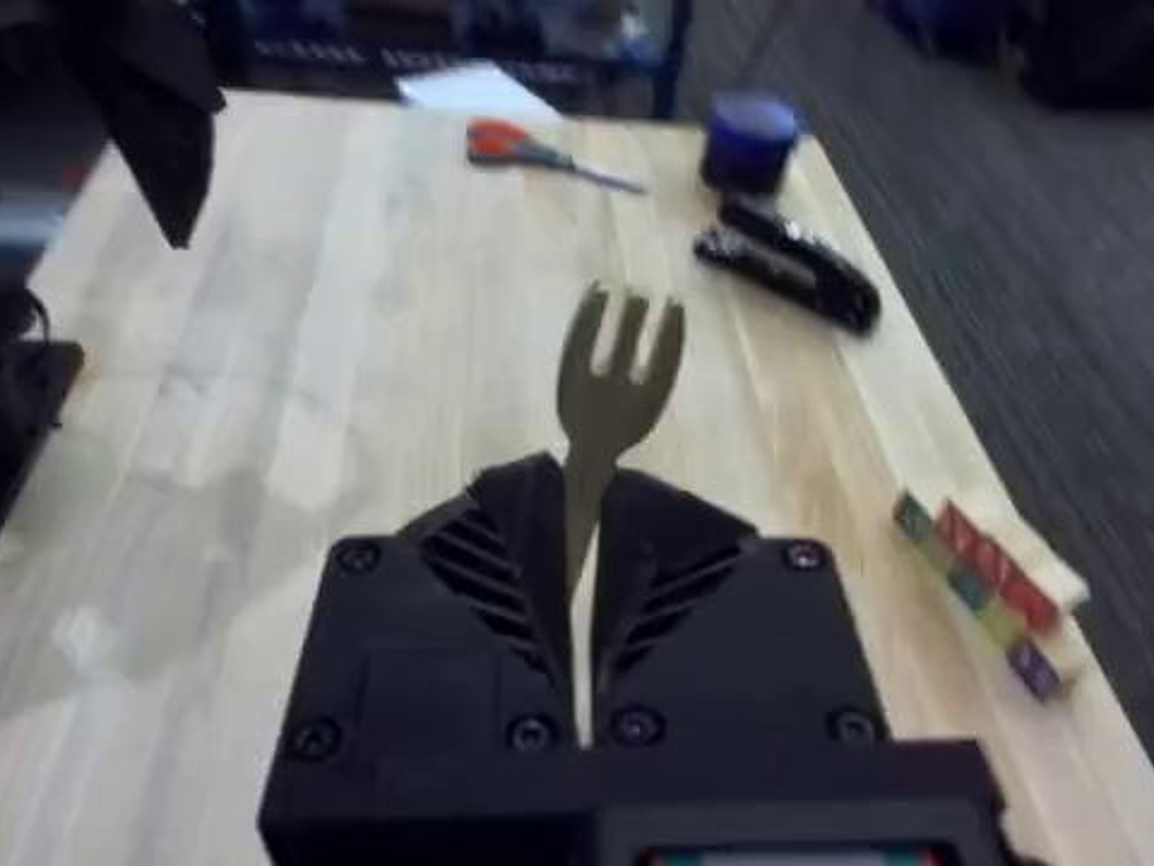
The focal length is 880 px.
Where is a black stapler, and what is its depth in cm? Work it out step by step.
Position in the image: (768, 251)
Edges: (719, 226), (879, 303)
Apparent size = √((879 − 719)² + (303 − 226)²) = 178 px
True size ≈ 17.4 cm
Distance = focal length × true size / apparent size = 880 × 17.4 / 178 = 86.0 cm
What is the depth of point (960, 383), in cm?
220.9
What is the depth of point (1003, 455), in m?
2.042
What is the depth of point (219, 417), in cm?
63.0
